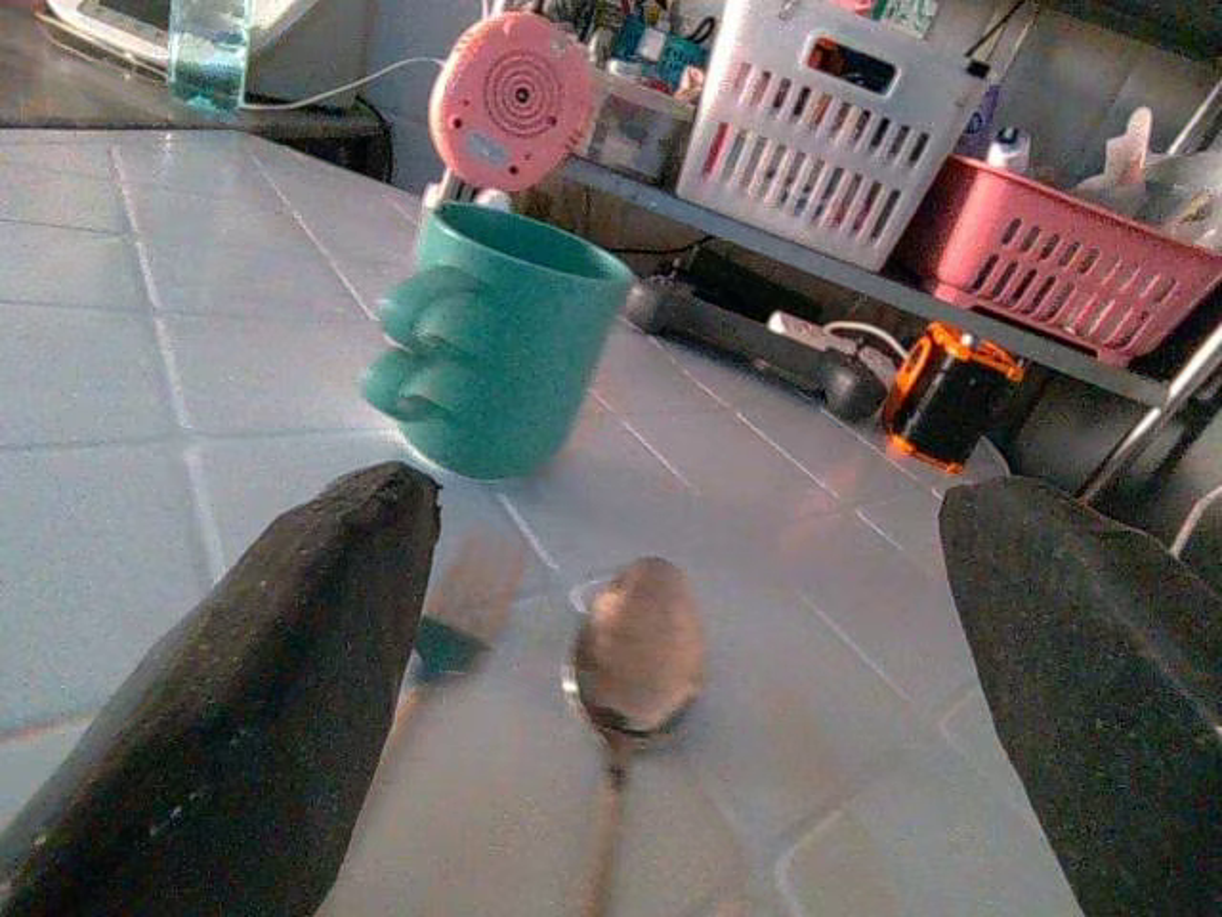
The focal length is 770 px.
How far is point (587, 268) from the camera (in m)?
0.327
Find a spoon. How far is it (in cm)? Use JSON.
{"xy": [634, 677], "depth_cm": 22.2}
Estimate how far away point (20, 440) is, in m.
0.239
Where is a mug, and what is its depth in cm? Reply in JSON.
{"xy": [503, 316], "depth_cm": 26.9}
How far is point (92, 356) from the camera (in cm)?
29.6
